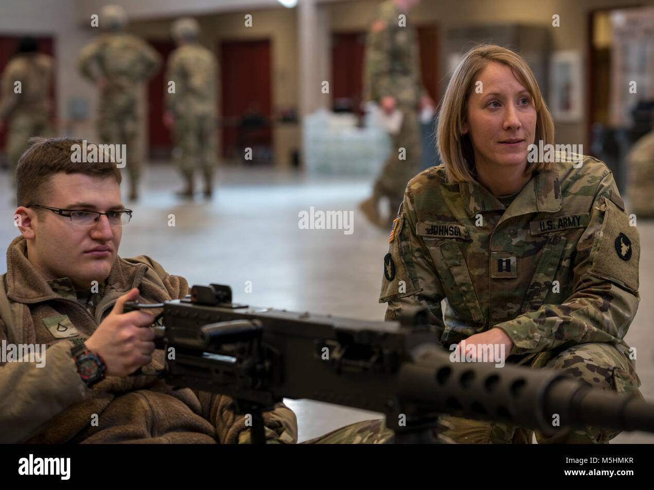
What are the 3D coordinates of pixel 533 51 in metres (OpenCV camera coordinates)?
(3.38, -3.17, 14.07)

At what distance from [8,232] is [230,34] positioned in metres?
13.7

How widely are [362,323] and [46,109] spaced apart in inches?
401

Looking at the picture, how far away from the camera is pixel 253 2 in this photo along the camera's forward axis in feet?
55.3

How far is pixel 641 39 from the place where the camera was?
1371 centimetres

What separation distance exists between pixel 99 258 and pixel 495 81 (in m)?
1.05

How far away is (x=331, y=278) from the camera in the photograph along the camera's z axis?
572cm

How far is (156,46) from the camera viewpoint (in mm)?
21885

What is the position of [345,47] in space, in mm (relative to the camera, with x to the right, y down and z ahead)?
(398, -4326, 18813)

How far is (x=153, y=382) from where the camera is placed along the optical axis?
6.03 feet

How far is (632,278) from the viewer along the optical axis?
208cm

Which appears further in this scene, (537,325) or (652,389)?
(652,389)

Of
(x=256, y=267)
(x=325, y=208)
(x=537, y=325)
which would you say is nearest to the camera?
(x=537, y=325)

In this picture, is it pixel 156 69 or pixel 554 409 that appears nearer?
pixel 554 409

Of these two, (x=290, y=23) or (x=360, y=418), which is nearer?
(x=360, y=418)

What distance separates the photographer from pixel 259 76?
2072cm

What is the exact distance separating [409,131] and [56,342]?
637cm

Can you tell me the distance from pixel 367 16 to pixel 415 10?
1.57 m

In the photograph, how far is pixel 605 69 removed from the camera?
14.8 m

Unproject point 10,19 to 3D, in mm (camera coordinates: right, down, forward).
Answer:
(-6788, -4848, 18445)

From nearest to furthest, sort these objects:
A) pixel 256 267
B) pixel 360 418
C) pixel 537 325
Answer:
pixel 537 325
pixel 360 418
pixel 256 267

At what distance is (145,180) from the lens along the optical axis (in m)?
14.4

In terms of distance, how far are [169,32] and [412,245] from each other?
798 inches
